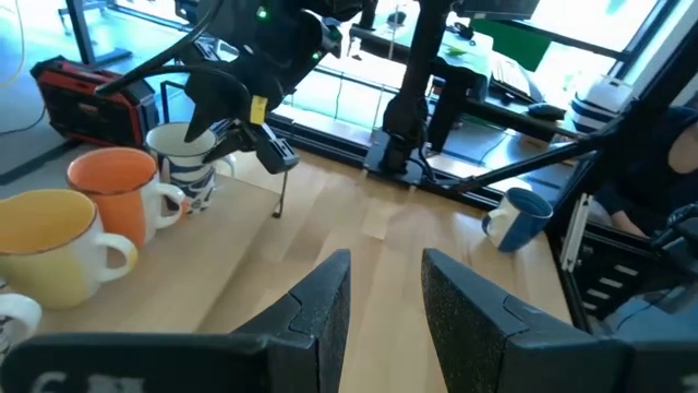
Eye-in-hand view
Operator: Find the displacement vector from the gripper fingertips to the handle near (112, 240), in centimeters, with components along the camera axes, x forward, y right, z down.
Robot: (23.0, -24.3, 2.0)
